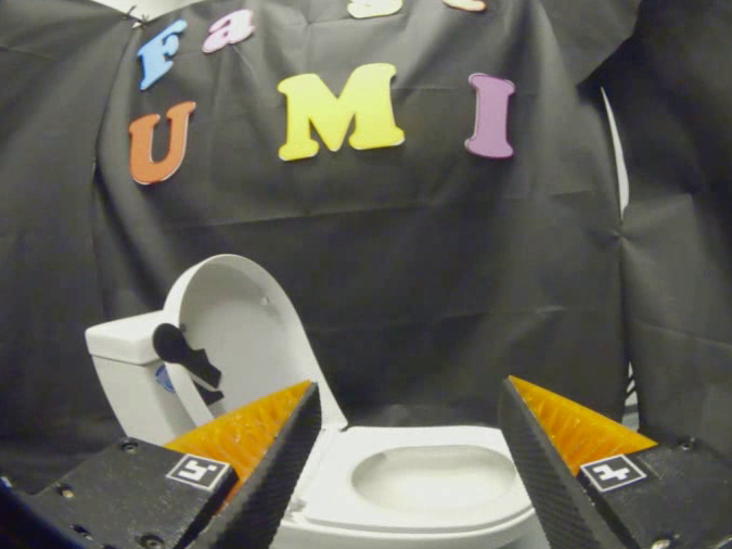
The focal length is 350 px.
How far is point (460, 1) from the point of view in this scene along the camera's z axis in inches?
30.22

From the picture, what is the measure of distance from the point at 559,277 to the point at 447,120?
59.7 centimetres

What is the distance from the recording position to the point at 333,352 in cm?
106.7

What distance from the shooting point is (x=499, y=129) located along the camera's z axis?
840 mm

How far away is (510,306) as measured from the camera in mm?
911

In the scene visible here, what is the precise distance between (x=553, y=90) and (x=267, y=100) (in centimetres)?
88.9

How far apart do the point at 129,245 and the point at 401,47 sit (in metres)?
1.24

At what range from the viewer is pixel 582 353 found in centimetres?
82.6

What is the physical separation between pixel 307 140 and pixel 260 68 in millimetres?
398

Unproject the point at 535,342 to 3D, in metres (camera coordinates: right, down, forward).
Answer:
(0.465, 0.227, 0.883)

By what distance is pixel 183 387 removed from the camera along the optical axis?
27.5cm

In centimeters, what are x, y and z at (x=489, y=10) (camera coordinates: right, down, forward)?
(36.3, -98.7, 75.9)

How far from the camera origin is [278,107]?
38.69 inches

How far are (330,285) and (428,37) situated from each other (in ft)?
3.07

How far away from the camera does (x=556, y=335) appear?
859 millimetres

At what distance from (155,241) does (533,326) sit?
128.5 centimetres

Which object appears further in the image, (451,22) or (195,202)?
(195,202)

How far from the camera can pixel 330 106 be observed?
94.3 centimetres

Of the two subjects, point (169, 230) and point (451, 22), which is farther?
point (169, 230)

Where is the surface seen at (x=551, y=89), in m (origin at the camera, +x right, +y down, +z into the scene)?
(0.502, -0.592, 0.741)
